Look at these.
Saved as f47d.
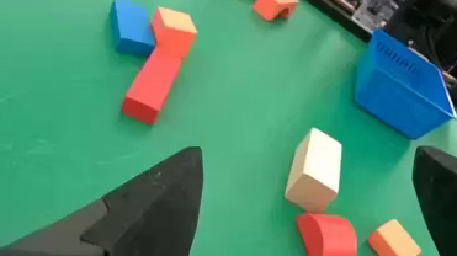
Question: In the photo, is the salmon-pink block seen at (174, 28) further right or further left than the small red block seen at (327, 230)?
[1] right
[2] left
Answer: [2]

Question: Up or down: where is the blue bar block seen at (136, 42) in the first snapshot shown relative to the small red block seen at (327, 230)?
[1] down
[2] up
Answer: [2]

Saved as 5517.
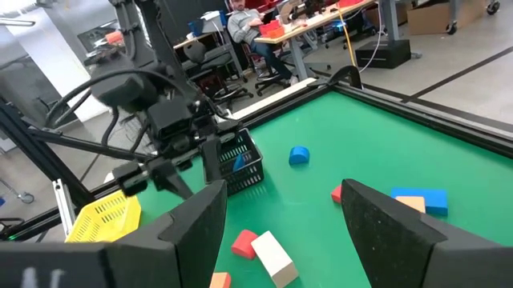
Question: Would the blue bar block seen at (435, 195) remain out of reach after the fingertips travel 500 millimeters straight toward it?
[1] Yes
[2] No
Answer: [2]

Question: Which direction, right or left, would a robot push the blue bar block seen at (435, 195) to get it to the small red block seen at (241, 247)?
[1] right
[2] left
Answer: [2]

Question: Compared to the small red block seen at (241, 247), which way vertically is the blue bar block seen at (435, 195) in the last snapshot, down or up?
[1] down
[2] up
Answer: [2]

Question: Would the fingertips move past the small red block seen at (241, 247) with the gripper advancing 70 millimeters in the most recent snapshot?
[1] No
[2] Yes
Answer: [1]

